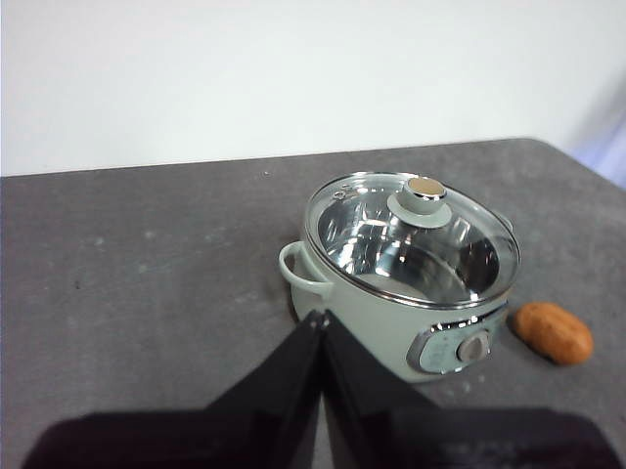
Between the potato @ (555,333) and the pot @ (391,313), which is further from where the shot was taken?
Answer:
The potato.
